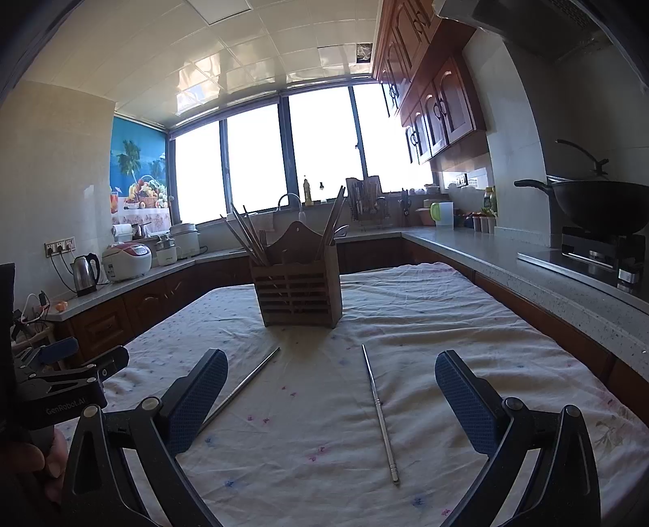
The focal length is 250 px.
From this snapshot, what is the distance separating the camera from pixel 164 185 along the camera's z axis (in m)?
2.062

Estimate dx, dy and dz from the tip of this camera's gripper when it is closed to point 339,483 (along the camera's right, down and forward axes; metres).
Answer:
(0.006, 0.113, 0.007)

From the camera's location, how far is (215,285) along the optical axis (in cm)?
162.9

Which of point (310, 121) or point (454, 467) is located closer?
point (454, 467)

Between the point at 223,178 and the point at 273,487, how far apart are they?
8.309 feet

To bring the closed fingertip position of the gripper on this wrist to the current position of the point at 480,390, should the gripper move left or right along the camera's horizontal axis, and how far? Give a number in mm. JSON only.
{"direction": "right", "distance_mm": 53}

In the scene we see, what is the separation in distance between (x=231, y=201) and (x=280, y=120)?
3.031ft

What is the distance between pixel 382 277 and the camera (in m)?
0.677

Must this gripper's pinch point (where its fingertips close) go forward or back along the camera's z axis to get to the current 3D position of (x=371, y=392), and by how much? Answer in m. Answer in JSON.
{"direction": "forward", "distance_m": 0.112}

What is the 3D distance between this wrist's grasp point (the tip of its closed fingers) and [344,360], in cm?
19.6

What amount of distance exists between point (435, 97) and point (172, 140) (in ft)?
8.480

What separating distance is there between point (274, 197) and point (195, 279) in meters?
1.071

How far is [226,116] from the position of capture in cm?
197.5

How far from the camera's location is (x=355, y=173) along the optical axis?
6.806ft

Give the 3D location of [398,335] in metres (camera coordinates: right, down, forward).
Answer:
(0.100, 0.084, 0.349)

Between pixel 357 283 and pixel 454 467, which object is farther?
pixel 357 283

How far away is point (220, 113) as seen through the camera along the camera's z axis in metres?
1.965

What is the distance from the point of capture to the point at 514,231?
2.391 ft

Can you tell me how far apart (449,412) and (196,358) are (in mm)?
361

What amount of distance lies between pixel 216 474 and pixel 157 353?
31.4 centimetres

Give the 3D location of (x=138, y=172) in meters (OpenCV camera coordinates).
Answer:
(-1.763, -0.976, 1.653)

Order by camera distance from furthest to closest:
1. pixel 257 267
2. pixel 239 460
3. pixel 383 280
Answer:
pixel 383 280 > pixel 257 267 > pixel 239 460

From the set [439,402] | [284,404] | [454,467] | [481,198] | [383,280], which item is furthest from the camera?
[481,198]

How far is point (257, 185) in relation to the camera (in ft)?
7.165

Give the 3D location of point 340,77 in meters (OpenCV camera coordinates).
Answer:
(0.101, -1.897, 1.797)

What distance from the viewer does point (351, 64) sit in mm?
1563
